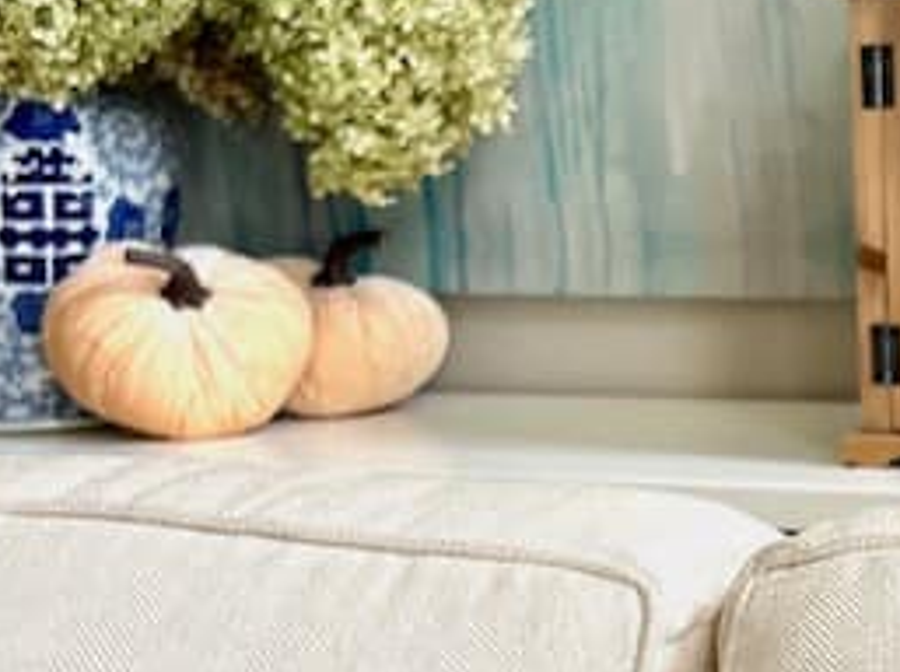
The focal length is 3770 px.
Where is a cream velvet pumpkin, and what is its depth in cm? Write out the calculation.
Location: (176, 341)
Opposite edges: (43, 330), (309, 348)
Apparent span = √((309 - 43)² + (348 - 330)²) = 267 px
Physical span ≈ 13.0 cm
Distance = focal length × physical span / apparent span = 3770 × 13.0 / 267 = 183.6 cm
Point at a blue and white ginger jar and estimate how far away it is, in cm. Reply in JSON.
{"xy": [19, 232], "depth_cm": 187.5}
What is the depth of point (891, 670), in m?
1.241
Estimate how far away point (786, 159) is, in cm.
193.1
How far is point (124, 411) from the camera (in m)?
1.834
